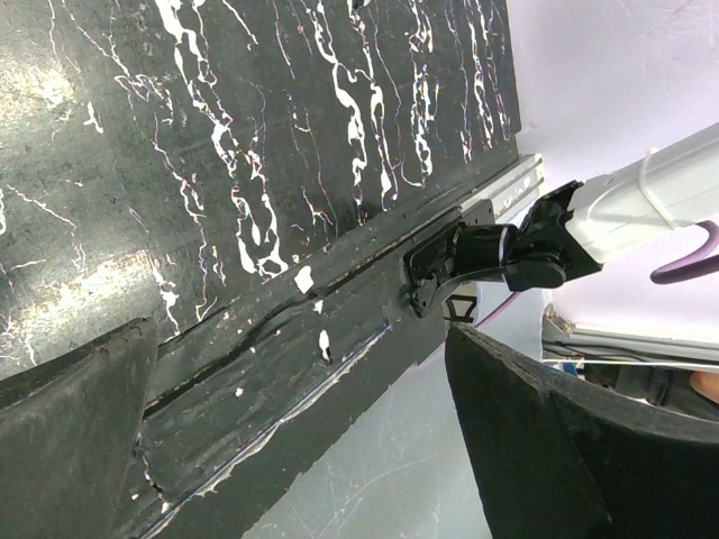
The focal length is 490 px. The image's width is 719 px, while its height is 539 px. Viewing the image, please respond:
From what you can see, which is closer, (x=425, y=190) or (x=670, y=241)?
(x=425, y=190)

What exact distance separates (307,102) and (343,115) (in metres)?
0.04

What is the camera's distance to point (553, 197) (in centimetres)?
47.9

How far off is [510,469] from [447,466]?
0.51 metres

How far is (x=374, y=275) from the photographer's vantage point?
0.45m

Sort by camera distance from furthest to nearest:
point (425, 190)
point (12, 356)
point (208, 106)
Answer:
point (425, 190) > point (208, 106) > point (12, 356)

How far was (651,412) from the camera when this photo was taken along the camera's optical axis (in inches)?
3.45

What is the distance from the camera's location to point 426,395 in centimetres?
52.9

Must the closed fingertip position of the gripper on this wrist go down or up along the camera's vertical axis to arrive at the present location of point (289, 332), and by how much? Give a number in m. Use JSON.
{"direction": "down", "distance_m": 0.029}

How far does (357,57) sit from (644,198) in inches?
10.07

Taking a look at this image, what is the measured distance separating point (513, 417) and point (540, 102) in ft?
2.29

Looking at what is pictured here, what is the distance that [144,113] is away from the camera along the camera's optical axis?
265mm

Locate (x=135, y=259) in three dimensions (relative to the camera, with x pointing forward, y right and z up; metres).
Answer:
(0.265, -0.128, 0.006)

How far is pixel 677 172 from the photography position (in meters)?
0.38

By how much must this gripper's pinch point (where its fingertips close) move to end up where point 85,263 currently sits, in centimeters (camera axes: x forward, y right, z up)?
(9.4, -12.6, 2.2)

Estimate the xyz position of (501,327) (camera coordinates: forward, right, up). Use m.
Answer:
(0.676, 0.189, -0.078)

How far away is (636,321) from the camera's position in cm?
77.5

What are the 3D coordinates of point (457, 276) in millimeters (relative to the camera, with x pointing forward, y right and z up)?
(538, 104, -8)

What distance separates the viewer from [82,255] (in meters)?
0.24

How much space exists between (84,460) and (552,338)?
0.81m

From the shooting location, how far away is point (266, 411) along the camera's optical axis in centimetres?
35.1

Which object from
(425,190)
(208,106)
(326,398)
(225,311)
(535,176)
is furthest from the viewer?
(535,176)

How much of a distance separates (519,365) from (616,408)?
0.95 inches

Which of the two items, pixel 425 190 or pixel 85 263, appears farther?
pixel 425 190

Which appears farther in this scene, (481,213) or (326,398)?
(481,213)

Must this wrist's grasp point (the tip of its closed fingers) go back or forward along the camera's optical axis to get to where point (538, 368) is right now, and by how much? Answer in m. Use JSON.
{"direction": "back", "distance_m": 0.040}

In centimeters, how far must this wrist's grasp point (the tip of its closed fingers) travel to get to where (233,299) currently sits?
18.6
